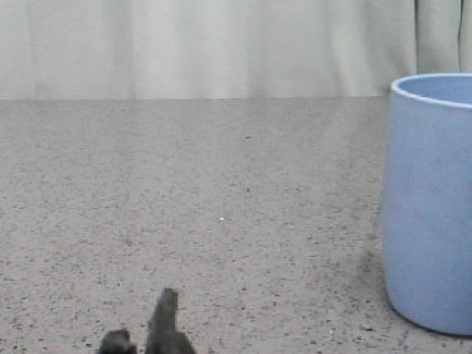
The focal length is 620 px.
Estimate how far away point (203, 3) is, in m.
0.73
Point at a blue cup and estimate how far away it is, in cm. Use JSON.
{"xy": [466, 200], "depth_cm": 24.6}
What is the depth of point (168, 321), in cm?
11.7
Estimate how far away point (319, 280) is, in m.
0.33
